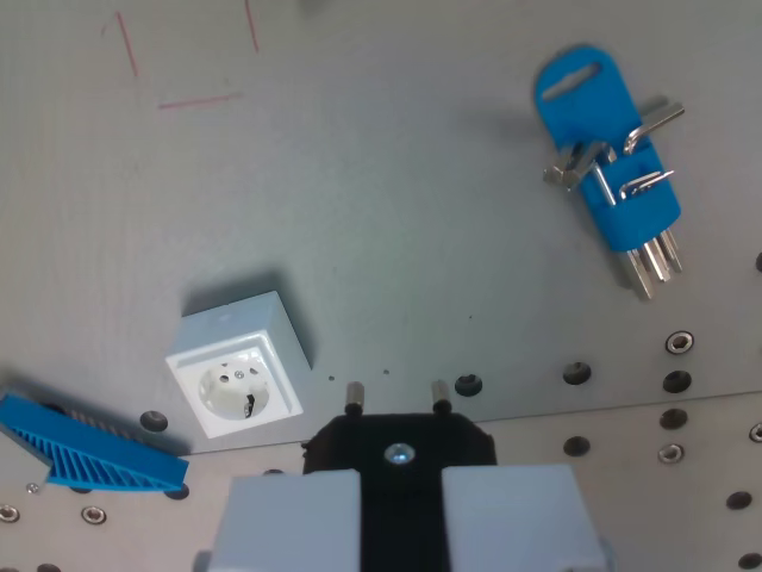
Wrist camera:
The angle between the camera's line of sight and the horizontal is 62 deg.
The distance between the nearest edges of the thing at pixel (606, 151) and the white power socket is 17 cm.
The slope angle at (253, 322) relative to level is 87 deg.
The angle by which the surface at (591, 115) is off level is 8 deg.
